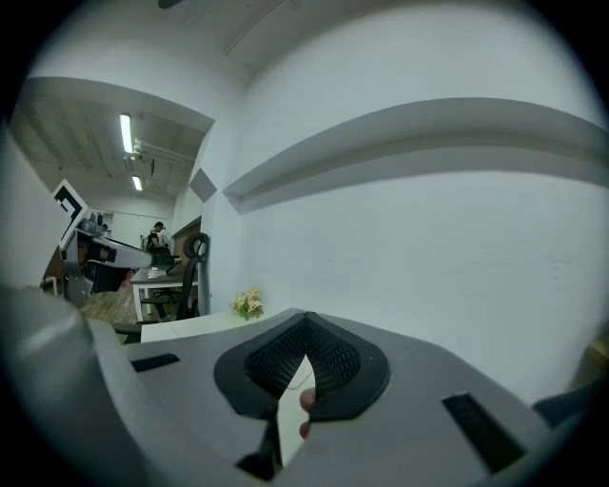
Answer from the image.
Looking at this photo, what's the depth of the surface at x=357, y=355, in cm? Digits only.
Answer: 5.9
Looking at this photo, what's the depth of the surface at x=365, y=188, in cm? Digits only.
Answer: 48.0
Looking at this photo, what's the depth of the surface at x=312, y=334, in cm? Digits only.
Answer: 9.4
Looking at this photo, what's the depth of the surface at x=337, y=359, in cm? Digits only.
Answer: 7.1
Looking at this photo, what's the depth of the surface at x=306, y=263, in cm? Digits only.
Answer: 61.3
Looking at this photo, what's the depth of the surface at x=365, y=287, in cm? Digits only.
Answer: 45.7
